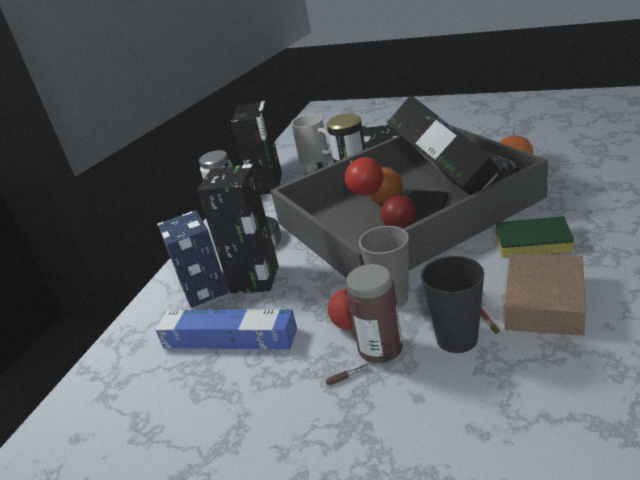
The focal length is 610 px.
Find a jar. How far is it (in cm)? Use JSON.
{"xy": [374, 313], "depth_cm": 77.1}
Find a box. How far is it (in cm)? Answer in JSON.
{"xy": [545, 294], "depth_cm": 82.0}
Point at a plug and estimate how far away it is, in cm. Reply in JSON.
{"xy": [344, 375], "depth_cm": 80.6}
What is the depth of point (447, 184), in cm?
119.6
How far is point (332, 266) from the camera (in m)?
1.033
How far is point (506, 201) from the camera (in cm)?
104.5
